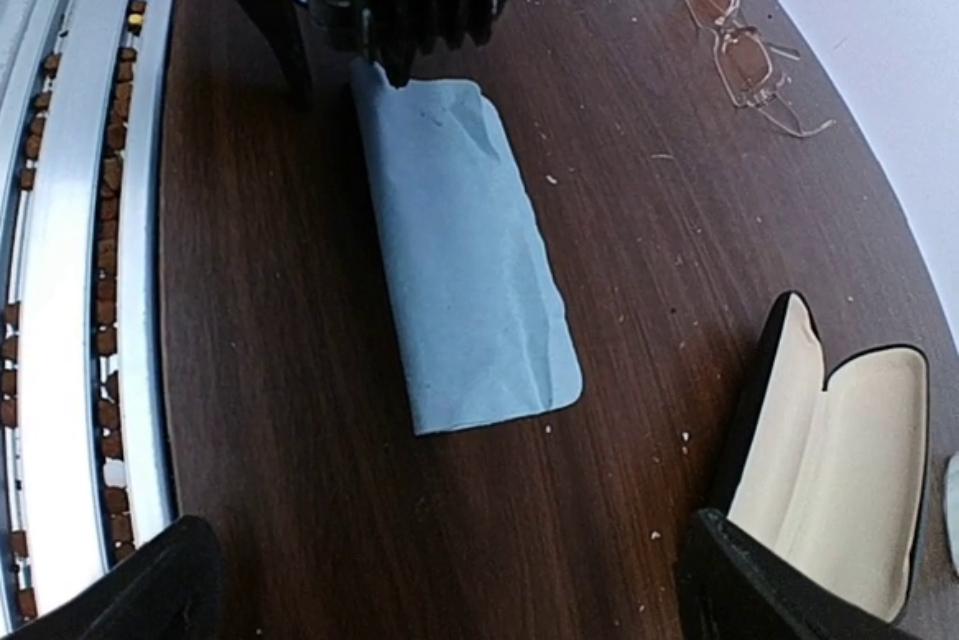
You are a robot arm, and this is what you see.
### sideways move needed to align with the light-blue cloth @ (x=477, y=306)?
right by 0.010 meters

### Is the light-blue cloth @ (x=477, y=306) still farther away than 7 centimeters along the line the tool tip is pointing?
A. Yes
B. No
A

